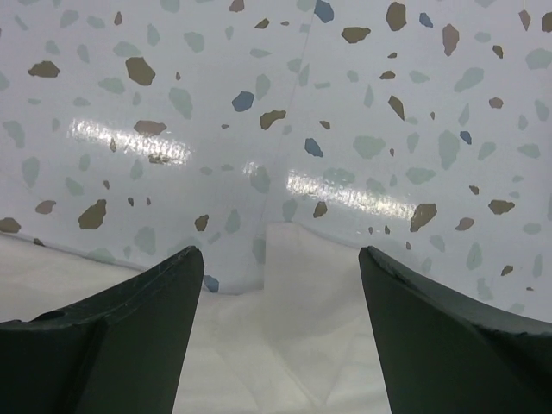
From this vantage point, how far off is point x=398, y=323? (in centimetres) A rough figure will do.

about 10 centimetres

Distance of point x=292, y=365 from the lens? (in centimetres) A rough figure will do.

about 24 centimetres

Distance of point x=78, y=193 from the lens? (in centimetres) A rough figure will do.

about 23 centimetres

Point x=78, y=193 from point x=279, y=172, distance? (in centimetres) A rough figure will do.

about 14 centimetres

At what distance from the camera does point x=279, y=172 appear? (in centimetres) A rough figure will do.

about 23 centimetres

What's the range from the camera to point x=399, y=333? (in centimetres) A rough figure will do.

about 10 centimetres

